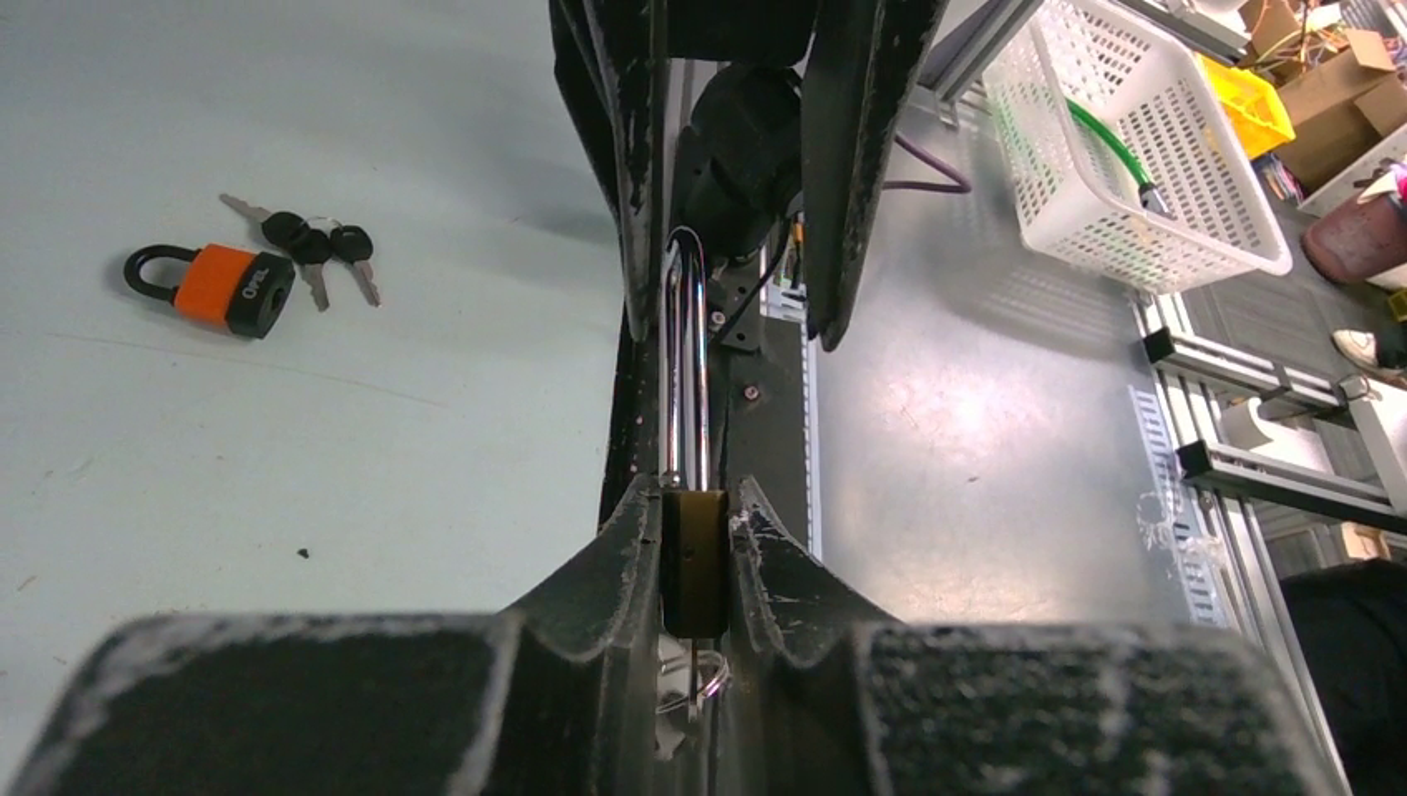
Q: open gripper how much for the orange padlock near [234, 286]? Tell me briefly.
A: The real width of the orange padlock near [234, 286] is roughly 4.2 centimeters.
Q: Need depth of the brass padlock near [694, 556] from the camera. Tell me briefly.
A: The camera is separated from the brass padlock near [694, 556] by 11.8 centimeters.
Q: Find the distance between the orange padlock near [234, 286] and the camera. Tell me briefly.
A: Relative to the camera, the orange padlock near [234, 286] sits at a depth of 36.7 centimeters.
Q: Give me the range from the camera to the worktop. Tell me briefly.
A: Along the camera's viewing axis, the worktop is 36.4 centimeters out.
